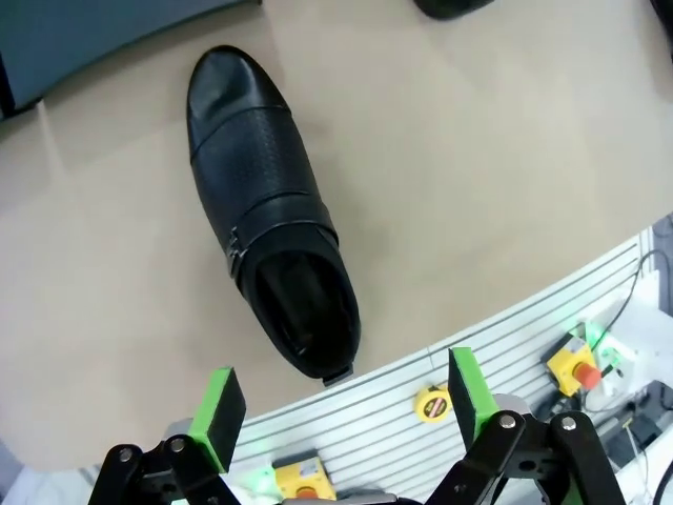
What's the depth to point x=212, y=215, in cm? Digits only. 27.6
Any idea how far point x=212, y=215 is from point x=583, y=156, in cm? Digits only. 39.4
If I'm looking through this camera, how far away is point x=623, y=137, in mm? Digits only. 370
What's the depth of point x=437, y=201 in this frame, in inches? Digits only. 13.7
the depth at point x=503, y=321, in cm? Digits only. 55.7
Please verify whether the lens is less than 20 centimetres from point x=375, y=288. no
